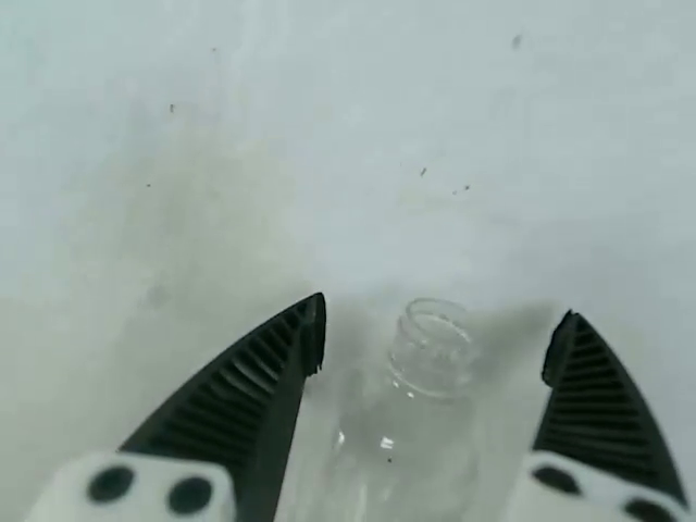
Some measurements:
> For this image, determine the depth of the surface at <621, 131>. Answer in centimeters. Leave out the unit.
10.3
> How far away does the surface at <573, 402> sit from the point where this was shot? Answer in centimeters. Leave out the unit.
9.2
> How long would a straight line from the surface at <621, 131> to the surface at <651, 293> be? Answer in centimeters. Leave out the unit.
4.0
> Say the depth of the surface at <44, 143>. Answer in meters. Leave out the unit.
0.114
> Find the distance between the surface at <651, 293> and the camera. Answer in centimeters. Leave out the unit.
11.6
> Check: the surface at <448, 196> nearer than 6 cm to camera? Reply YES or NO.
NO
